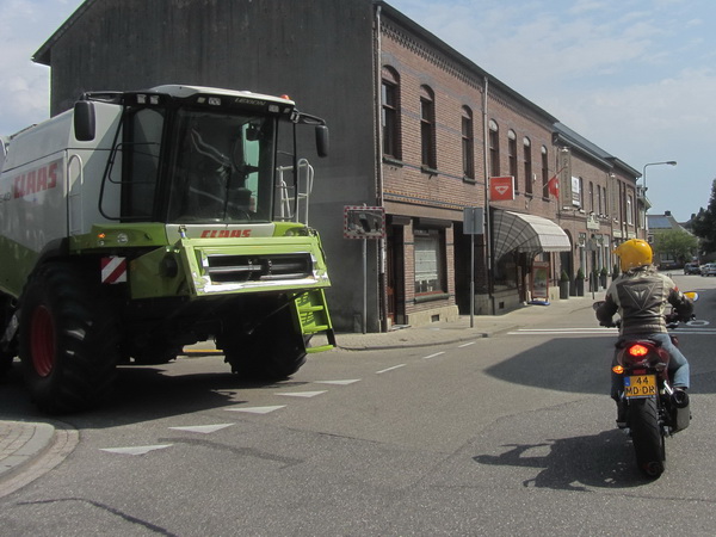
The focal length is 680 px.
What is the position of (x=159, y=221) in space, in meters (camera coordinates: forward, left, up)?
(7.21, 2.10, 0.50)

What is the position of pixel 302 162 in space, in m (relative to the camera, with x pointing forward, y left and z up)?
(9.10, 0.74, 1.41)

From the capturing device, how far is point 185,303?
6.96m

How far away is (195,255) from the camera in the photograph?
6703mm

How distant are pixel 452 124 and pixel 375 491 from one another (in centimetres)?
1608

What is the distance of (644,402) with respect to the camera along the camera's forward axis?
15.0ft

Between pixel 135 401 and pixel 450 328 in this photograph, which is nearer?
pixel 135 401

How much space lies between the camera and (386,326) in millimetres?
15500

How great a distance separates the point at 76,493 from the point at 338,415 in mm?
2825

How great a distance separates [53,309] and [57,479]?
244 centimetres

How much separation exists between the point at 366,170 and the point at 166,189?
8682 mm

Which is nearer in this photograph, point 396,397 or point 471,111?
point 396,397

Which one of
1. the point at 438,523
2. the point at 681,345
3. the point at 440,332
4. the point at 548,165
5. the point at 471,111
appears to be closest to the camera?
the point at 438,523

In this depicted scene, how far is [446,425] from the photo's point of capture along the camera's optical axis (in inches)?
253

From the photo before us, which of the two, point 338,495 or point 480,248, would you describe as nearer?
point 338,495

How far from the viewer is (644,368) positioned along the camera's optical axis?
185 inches

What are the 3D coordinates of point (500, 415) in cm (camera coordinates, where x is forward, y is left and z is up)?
(679, -142, -147)

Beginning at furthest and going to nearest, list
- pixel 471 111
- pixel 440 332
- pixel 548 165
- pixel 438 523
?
pixel 548 165 → pixel 471 111 → pixel 440 332 → pixel 438 523

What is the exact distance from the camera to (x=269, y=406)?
7551 mm

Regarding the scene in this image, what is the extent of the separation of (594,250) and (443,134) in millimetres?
22226

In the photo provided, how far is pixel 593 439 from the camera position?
5.76m

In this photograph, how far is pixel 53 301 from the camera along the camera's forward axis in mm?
7090

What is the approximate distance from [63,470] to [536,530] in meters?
3.62
